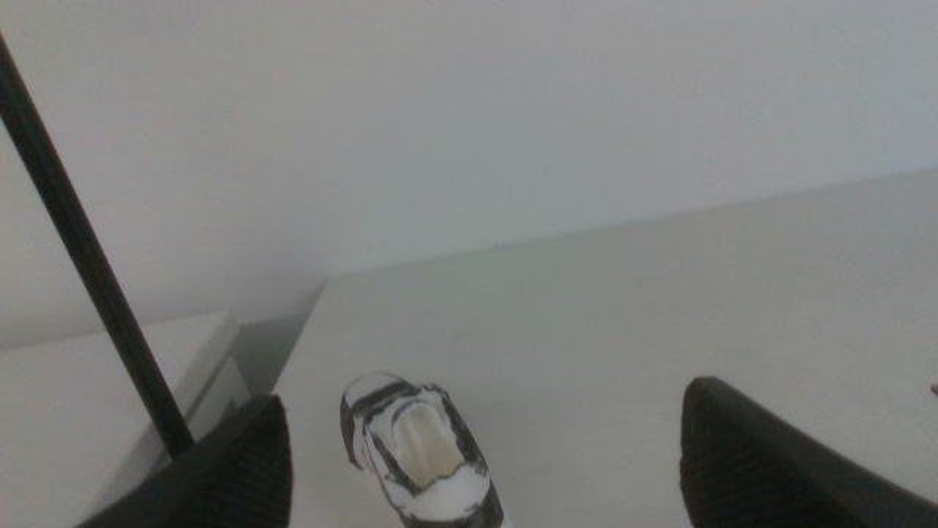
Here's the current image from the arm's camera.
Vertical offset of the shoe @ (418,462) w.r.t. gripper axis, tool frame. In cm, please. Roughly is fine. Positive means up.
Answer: -12
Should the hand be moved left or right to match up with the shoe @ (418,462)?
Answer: left
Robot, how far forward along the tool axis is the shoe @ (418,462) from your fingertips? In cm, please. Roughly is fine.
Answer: 15
